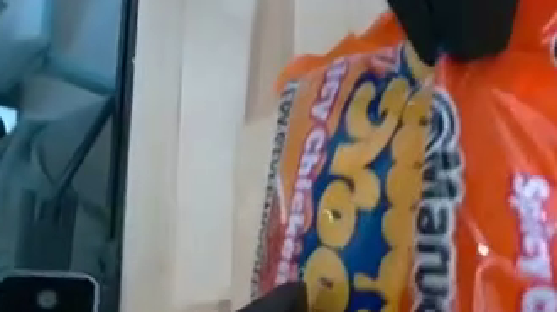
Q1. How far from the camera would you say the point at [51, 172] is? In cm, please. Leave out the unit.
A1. 69.8

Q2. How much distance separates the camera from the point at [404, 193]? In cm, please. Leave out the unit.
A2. 9.6

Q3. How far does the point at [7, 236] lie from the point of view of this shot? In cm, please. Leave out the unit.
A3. 69.0

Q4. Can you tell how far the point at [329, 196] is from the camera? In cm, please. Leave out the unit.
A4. 11.5

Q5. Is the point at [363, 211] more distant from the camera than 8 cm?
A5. yes

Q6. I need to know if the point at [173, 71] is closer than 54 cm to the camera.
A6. yes

